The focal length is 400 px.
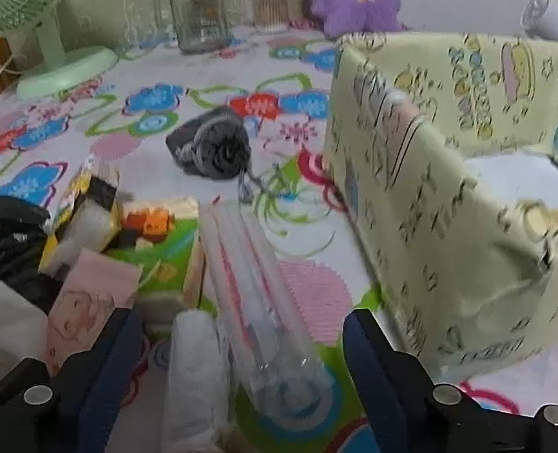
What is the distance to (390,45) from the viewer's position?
19.6 centimetres

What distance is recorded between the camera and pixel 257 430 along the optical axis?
0.480 ft

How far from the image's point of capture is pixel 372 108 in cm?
15.3

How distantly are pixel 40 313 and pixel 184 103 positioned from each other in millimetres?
288

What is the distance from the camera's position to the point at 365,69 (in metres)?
0.159

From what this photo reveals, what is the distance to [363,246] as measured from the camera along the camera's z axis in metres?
0.204

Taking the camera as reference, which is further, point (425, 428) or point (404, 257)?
point (404, 257)

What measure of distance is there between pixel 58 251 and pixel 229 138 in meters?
0.133

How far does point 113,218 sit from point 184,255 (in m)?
0.042

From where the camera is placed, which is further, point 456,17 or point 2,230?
point 456,17

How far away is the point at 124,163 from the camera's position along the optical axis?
304 millimetres

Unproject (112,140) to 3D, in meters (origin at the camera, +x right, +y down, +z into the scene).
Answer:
(-0.153, -0.079, 0.338)

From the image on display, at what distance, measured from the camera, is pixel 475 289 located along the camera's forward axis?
0.104 meters

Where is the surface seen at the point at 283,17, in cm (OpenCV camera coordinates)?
(1.3, -32.7, 56.2)

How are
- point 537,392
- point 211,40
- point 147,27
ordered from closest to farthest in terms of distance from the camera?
point 537,392 < point 211,40 < point 147,27

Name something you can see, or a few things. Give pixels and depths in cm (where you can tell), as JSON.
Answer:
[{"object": "yellow-green box", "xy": [502, 186]}, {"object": "clear tube", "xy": [264, 289]}, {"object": "white paper roll", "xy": [196, 392], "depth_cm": 13.8}]

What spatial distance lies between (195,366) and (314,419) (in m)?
0.053

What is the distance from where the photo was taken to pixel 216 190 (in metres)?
0.267
